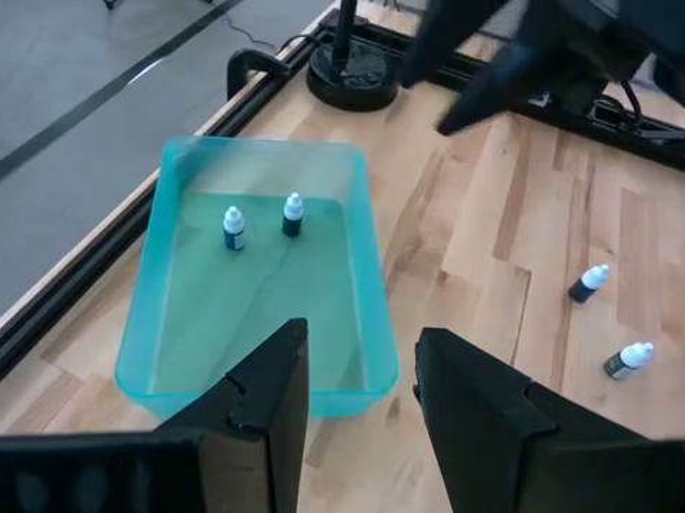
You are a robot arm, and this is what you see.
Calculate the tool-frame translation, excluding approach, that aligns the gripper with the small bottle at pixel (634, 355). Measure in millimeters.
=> Right 246mm; down 149mm.
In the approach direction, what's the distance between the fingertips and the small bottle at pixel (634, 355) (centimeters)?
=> 23.7cm.
